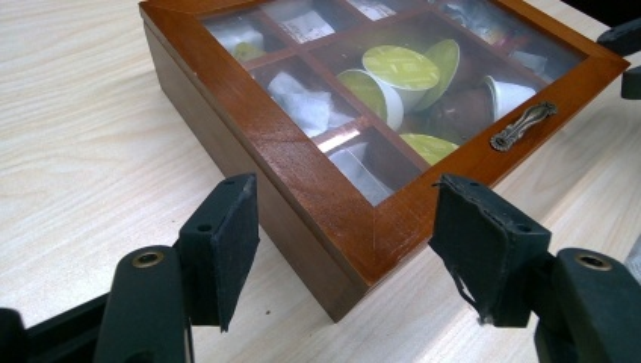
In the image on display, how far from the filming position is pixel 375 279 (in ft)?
0.370

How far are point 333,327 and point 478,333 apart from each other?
0.076 metres

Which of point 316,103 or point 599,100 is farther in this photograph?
point 599,100

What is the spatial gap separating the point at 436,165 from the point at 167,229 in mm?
139

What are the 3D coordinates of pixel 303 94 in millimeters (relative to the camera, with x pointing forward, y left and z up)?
(171, 9, 45)

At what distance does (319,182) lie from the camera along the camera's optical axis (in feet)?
0.430

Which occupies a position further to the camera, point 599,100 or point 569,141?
point 599,100

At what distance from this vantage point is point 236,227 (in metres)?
0.082

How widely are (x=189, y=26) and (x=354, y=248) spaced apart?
149 mm

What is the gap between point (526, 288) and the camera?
0.234 feet

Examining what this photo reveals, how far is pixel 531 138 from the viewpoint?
166mm

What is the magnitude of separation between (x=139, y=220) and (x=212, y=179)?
44 mm

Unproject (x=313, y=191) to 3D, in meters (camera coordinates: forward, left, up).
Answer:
(0.128, 0.003, -0.004)

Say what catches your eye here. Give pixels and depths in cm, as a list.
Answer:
- metal handle (523, 124): 16.5 cm

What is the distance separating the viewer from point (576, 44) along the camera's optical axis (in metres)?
0.233

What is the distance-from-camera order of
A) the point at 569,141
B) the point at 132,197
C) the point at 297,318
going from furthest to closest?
the point at 569,141 > the point at 132,197 > the point at 297,318

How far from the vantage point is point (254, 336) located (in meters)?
0.150

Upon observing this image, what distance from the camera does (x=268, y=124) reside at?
14.4cm
